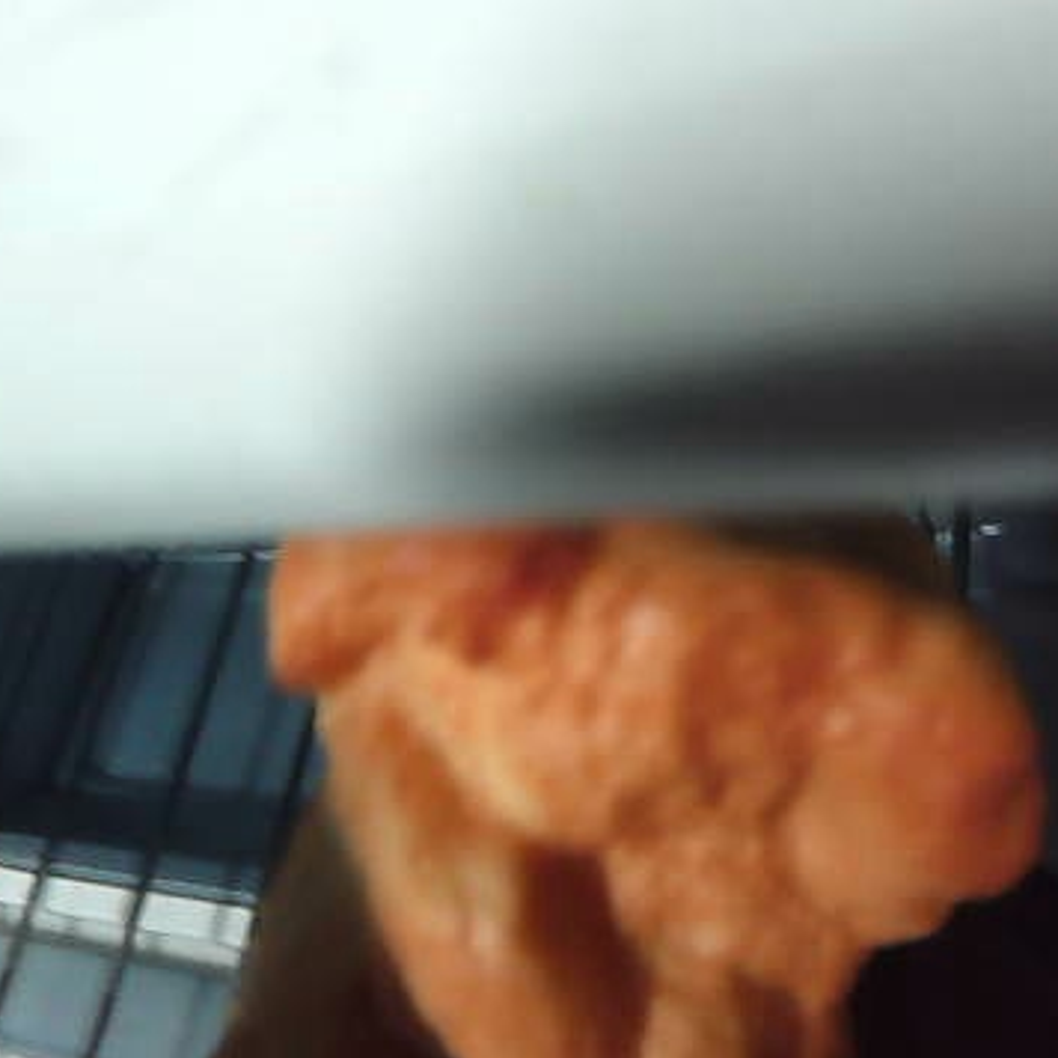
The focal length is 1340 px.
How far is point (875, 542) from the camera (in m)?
0.078
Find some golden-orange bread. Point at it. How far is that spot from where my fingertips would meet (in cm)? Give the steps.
Where the fingertips would meet: pixel (370, 763), depth ≈ 12.3 cm
Golden-orange bread: pixel (655, 771), depth ≈ 7.5 cm
Ahead = object depth - fingertip depth = 7.5 - 12.3 = -4.8 cm
Right of the fingertips ≈ 1.5 cm
Down from the fingertips ≈ -1.1 cm
Total distance = sqrt(ahead^2 + right^2 + down^2) = sqrt((-4.8)^2 + 1.5^2 + (-1.1)^2) = 5.1 cm
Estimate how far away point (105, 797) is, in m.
0.284
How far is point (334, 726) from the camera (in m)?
0.086
